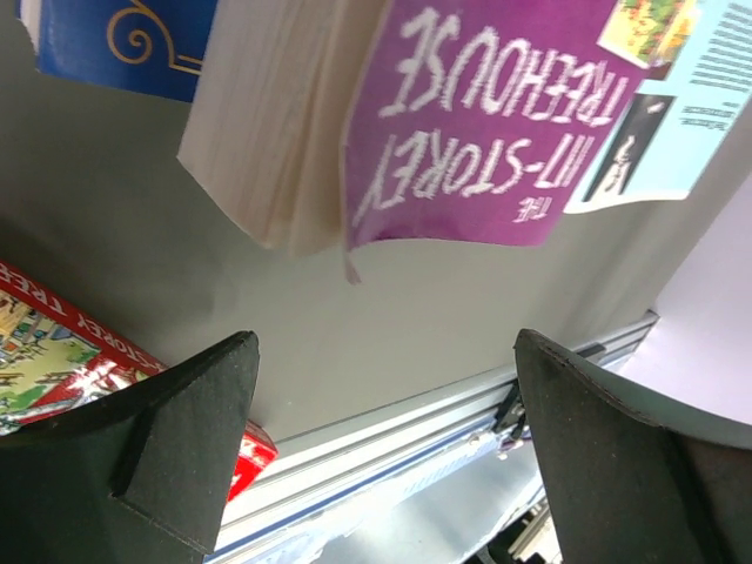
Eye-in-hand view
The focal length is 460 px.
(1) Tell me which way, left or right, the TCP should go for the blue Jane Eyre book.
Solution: left
